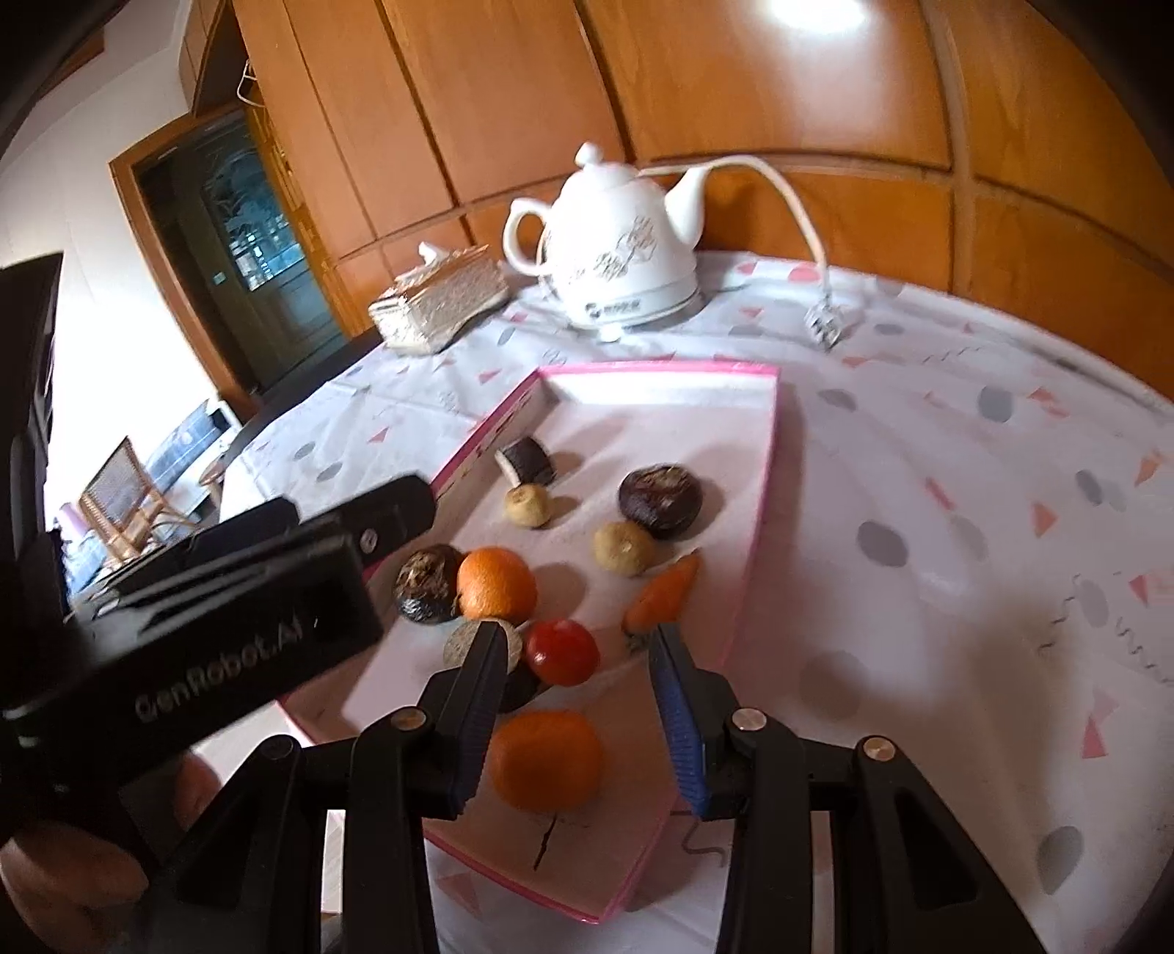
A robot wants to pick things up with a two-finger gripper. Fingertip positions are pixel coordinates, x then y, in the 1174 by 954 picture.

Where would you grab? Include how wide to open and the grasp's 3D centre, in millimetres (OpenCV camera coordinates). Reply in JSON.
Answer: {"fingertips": [[713, 597], [770, 607]], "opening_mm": 25, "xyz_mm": [70, 38, 179]}

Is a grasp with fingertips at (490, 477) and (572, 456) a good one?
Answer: Yes

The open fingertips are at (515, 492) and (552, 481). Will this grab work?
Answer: No

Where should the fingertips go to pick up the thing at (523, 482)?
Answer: [[492, 503], [577, 478]]

